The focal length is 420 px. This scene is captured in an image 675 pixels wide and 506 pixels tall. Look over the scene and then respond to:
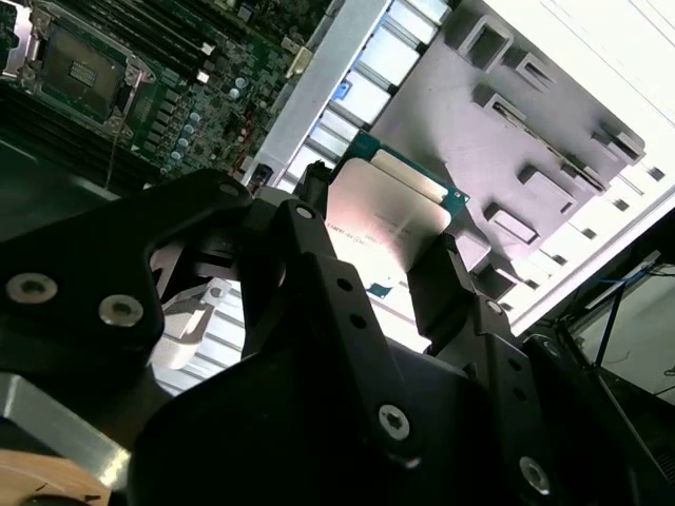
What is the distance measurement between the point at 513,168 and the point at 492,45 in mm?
116

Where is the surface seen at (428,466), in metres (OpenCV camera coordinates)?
(0.015, 0.035, 0.066)

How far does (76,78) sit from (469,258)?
0.335 meters

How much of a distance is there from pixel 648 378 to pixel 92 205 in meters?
1.930

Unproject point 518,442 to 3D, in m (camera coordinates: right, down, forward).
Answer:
(0.032, 0.034, 0.074)

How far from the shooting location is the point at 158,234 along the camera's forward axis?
8.5 centimetres

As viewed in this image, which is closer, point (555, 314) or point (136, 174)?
point (136, 174)

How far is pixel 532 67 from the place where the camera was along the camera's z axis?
332mm

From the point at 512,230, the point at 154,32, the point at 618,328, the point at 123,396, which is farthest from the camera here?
the point at 618,328

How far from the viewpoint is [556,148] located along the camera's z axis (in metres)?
0.374

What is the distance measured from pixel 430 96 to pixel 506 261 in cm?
19.0

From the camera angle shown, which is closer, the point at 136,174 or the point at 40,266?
the point at 40,266

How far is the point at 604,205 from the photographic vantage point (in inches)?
16.23

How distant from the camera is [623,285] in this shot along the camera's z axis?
1239mm

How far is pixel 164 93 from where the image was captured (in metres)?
0.339

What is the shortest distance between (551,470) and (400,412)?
3.0 cm

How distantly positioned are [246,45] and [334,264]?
0.287m

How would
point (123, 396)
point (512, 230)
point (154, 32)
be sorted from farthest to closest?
point (512, 230) → point (154, 32) → point (123, 396)

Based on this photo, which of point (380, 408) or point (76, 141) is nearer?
point (380, 408)

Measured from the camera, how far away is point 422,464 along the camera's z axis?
0.066 meters

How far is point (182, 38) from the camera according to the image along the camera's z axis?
1.039 ft

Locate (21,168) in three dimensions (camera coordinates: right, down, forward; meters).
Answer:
(-0.255, -0.066, 0.336)

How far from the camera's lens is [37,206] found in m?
0.316
